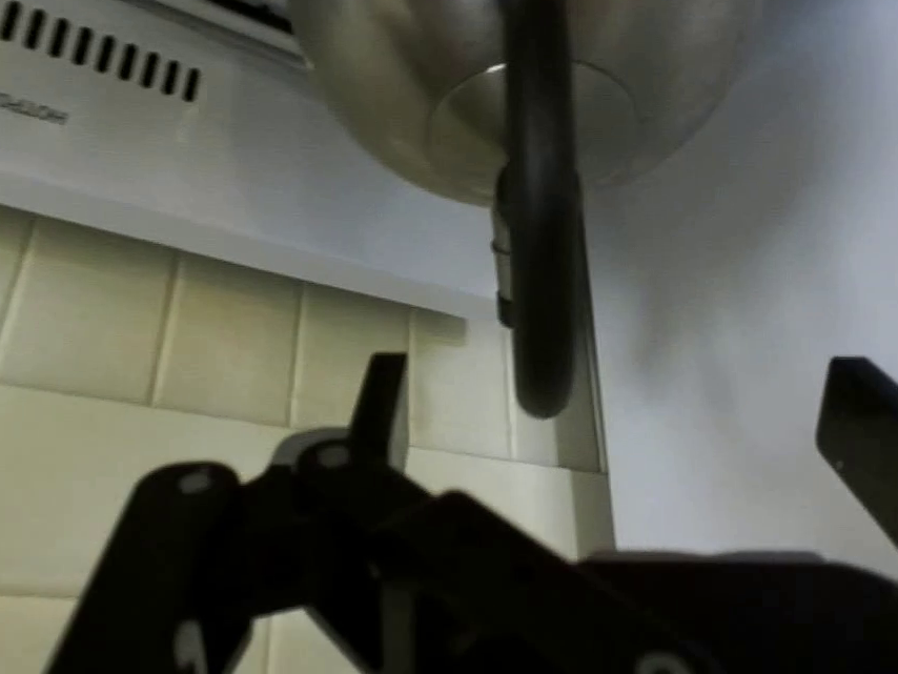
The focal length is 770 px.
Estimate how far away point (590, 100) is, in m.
0.268
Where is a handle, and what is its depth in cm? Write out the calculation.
Location: (541, 183)
Edge pixels: (500, 186), (578, 182)
Size in pixels = sqrt((578 - 500)^2 + (186 - 182)^2) = 78 px
True size ≈ 2.1 cm
Depth = focal length * true size / size in pixels = 770 * 2.1 / 78 = 20.7 cm
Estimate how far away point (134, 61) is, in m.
0.398
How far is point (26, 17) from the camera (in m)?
0.375
